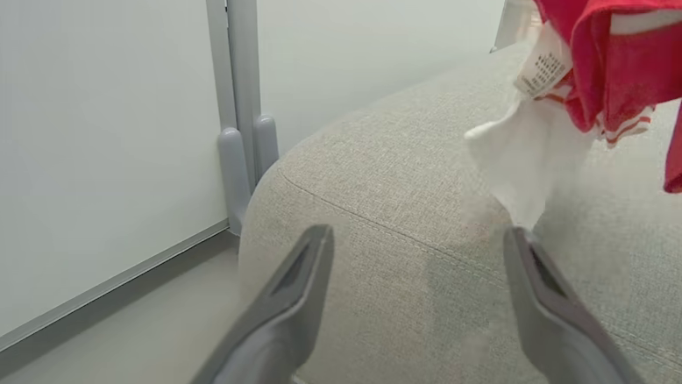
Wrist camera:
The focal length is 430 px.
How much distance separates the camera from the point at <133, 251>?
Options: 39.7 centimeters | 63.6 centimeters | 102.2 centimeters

63.6 centimeters

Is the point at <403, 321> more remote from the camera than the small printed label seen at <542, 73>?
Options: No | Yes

Yes

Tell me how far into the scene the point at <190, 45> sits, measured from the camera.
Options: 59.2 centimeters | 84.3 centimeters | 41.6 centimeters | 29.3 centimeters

59.2 centimeters

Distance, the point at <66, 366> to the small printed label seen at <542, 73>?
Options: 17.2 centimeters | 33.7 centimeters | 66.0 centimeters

66.0 centimeters

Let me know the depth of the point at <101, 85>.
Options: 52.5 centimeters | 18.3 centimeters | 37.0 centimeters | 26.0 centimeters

52.5 centimeters

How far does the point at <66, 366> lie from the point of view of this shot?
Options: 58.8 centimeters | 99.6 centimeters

58.8 centimeters

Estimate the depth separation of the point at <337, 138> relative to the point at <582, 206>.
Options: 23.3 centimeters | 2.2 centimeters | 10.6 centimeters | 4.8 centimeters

10.6 centimeters

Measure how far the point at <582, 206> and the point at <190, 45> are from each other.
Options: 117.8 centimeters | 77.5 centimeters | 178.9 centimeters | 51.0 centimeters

51.0 centimeters

